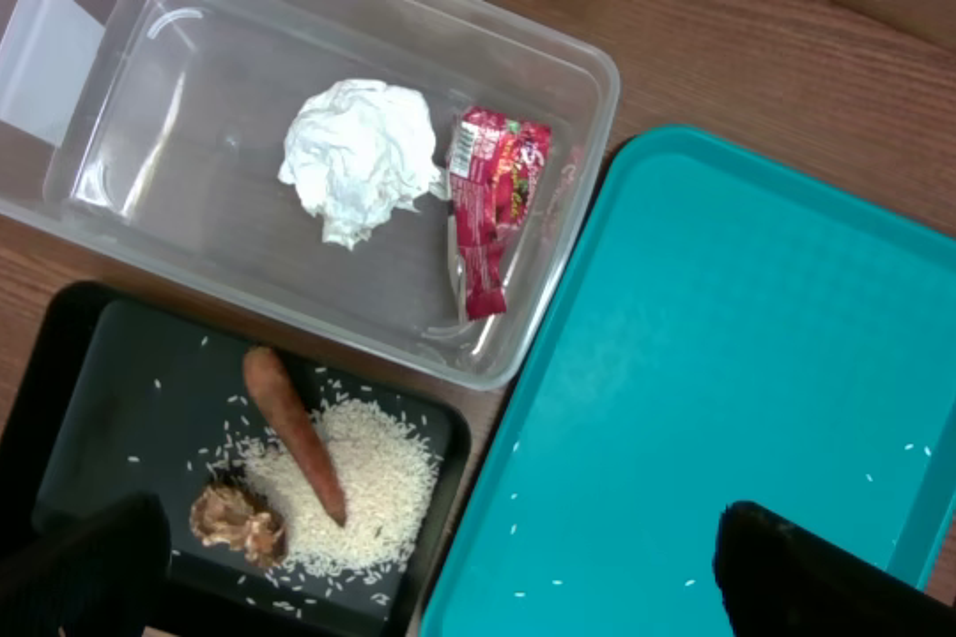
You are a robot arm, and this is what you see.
Input: 0.057 m wide hole, the crumpled white napkin pass or not
Write 1 for yes and 0 for no.
Output: 0
Input: Camera distance of the smooth brown sausage?
Output: 0.363 m
Input: How far away from the viewer does the glossy red-and-white wrapper sit?
Output: 0.372 m
Input: What's nearer the camera in this picture, the teal tray at (762, 356) or the crumpled white napkin?
Output: The crumpled white napkin
Input: Please give distance of the smooth brown sausage at (296, 434) from the glossy red-and-white wrapper at (494, 199).
Output: 0.196 m
